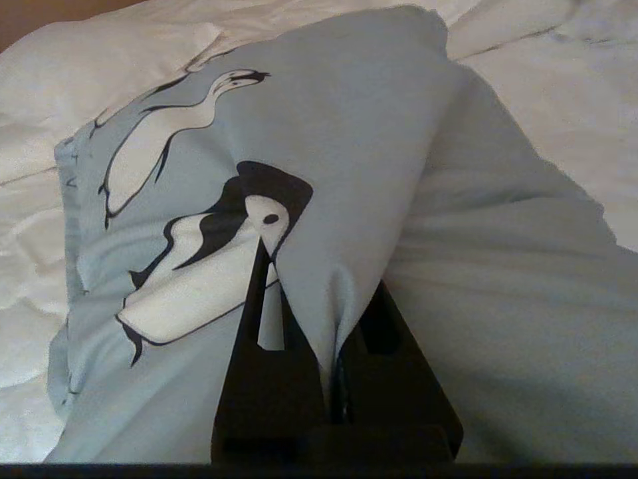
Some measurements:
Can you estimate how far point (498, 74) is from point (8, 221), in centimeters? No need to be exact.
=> Roughly 115 cm in a straight line.
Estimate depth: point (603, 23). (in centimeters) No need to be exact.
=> Estimated at 74 cm.
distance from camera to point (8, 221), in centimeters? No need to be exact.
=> I'd estimate 98 cm.
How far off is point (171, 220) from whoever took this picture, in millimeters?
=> Roughly 169 mm from the viewpoint.
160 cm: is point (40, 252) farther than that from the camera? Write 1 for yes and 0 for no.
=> 0
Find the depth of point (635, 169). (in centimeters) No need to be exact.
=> 65 cm.
